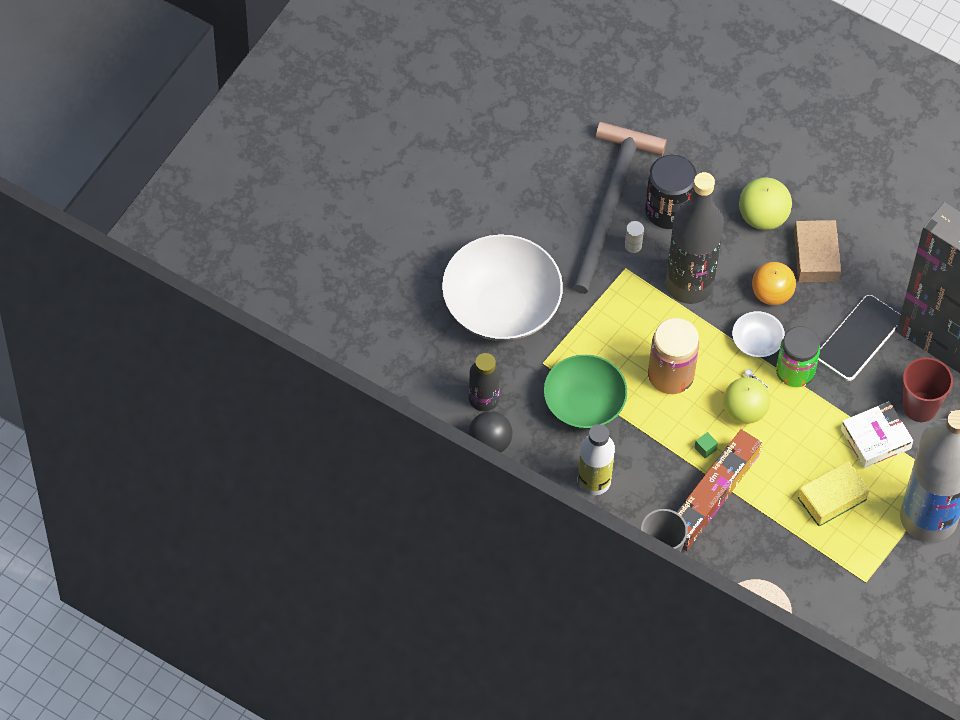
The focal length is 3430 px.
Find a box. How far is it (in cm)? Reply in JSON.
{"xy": [876, 434], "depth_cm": 519.6}
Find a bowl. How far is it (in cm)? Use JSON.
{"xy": [502, 287], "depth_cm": 533.9}
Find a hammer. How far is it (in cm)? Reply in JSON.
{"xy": [612, 193], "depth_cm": 540.0}
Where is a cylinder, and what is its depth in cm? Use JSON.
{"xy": [634, 237], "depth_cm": 533.6}
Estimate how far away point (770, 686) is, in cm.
469.4
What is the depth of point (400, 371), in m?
5.268
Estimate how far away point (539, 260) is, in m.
5.326
